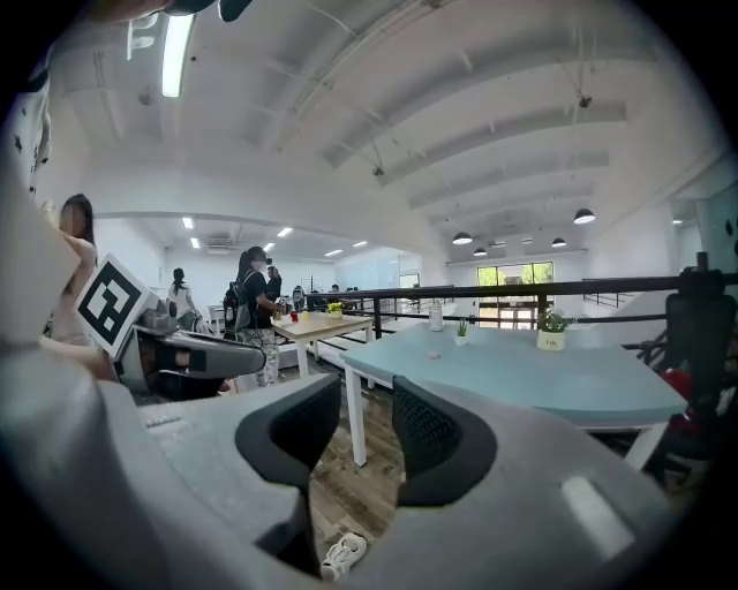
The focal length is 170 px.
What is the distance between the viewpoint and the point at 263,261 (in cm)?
165.4

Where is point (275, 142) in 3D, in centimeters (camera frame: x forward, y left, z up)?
(208.0, 140.9, 236.9)

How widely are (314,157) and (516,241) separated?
648.5 centimetres

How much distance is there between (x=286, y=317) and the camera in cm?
197.0

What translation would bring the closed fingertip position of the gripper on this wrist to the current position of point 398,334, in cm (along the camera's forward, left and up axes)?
(93.8, -21.6, -21.1)

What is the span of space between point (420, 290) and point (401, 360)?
903 mm

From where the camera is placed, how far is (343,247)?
639.2 centimetres

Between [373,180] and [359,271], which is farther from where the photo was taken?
[359,271]

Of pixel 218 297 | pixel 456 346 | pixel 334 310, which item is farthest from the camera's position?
pixel 218 297

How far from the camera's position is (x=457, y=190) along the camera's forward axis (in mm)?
3916

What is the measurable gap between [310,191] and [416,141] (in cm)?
226.4

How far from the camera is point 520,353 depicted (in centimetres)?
54.9

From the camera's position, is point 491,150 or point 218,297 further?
point 218,297

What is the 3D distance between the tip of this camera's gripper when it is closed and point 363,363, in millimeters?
608

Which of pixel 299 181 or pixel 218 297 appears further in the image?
pixel 218 297

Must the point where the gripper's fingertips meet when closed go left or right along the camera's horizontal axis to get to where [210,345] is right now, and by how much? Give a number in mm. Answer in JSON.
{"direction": "left", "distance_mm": 125}

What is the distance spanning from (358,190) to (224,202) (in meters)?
2.80

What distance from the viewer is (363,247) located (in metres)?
6.39

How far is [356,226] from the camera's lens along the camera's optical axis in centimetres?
379.9

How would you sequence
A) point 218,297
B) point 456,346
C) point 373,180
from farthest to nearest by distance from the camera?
point 218,297 → point 373,180 → point 456,346

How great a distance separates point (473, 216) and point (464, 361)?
5.69 meters

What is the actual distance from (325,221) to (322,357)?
2.50 m

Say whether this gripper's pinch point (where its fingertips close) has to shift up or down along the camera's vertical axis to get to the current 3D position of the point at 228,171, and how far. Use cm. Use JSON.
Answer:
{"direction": "up", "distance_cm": 195.8}

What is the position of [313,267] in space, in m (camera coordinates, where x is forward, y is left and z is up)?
(6.557, 1.971, 0.923)

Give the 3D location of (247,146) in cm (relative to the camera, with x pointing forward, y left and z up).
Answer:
(210.7, 197.4, 245.4)

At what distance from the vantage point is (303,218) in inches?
116.21

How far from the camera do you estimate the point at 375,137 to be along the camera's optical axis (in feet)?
7.54
